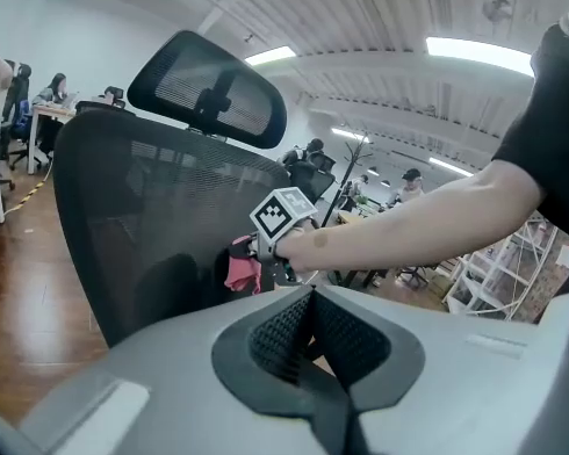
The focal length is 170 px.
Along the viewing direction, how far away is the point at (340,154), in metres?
Roughly 4.054 m from the viewpoint.
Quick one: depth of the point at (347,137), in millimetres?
I'd say 3903 mm.
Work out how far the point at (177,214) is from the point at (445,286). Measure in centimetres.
Roughly 371.3 cm in a straight line.
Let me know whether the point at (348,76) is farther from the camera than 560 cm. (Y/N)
N.
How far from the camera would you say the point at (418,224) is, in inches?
I'd say 6.7 in.
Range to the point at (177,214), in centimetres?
30.6 cm.
